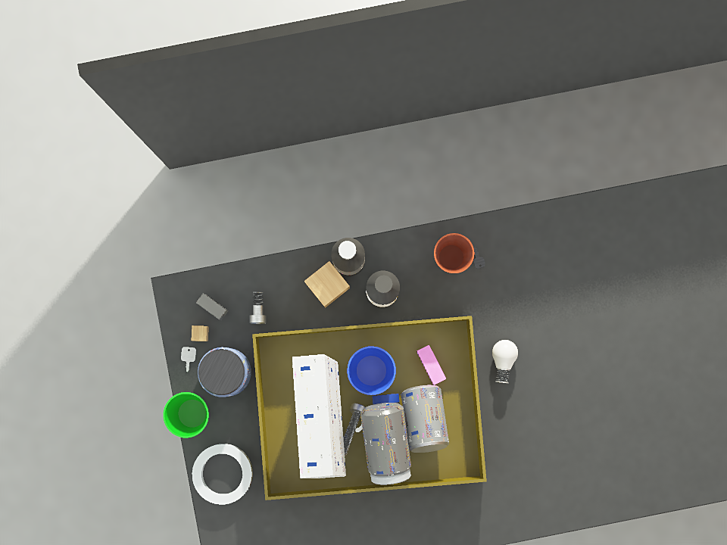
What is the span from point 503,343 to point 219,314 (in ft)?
1.731

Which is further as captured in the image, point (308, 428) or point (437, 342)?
point (437, 342)

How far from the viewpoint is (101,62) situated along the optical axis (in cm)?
230.5

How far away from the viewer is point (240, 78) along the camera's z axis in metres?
2.553

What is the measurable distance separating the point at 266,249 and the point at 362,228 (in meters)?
0.238

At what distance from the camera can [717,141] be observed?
3363 mm

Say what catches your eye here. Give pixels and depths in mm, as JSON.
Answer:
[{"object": "cube", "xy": [199, 333], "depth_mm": 2563}]

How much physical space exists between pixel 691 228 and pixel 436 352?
20.95 inches

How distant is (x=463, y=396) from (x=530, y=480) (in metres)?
0.199

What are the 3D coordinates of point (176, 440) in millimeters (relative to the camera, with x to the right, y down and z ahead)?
(-448, 403, 3313)

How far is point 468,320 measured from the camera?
2.539m

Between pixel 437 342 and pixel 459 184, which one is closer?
pixel 437 342

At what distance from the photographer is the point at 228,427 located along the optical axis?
2.578 meters

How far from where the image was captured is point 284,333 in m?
2.515

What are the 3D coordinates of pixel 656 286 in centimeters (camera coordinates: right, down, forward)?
(54.8, 2.6, 259.5)

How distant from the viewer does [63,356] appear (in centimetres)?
332.9

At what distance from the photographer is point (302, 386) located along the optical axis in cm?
237.5
